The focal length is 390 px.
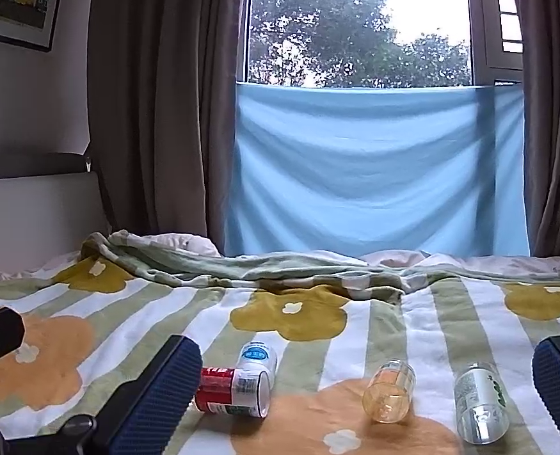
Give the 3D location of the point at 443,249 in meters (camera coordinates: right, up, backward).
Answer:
(0.569, -0.080, -1.291)

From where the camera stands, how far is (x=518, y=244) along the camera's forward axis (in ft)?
3.889

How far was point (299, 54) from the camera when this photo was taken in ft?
4.307

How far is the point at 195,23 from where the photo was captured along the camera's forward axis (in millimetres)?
1155

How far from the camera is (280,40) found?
1.318 m

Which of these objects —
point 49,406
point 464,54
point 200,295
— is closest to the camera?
point 49,406

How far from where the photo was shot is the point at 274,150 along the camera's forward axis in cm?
133.1

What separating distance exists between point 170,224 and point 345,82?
0.766m

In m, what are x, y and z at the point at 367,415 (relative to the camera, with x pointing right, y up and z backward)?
(0.103, -0.243, -0.457)

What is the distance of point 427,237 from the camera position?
1307mm

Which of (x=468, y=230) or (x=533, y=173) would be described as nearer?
(x=533, y=173)

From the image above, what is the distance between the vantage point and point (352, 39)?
4.171ft

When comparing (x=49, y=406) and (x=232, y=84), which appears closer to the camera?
(x=49, y=406)

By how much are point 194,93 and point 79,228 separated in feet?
1.899

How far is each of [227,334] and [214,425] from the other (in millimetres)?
261

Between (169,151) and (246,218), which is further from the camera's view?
(246,218)

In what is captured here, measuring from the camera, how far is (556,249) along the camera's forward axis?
40.05 inches

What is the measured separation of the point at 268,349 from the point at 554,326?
1.591 ft

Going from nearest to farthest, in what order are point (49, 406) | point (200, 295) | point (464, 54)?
point (49, 406)
point (200, 295)
point (464, 54)

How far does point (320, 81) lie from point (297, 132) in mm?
206

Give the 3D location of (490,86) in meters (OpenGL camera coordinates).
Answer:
(0.712, 0.503, -1.164)

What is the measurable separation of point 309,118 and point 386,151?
28.6 cm

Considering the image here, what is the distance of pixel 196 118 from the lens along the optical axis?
1208 millimetres
